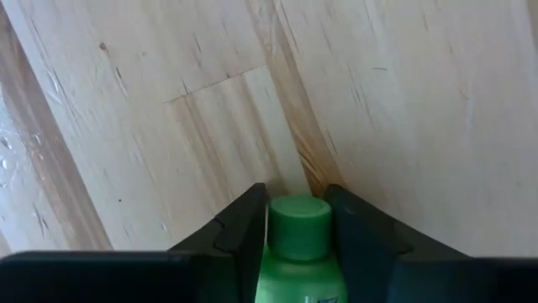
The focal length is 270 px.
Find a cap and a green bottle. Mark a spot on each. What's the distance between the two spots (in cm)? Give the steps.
Cap: at (299, 213), depth: about 8.5 cm
Green bottle: at (301, 278), depth: about 8.3 cm
Difference in the image plane: about 1.9 cm
Depth difference = 8.5 - 8.3 = 0.2 cm
Distance = sqrt(difference in the image plane^2 + depth difference^2) = sqrt(1.9^2 + 0.2^2) = 1.9 cm
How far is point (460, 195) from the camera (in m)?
0.097
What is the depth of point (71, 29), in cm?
9.4
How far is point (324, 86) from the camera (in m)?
0.093
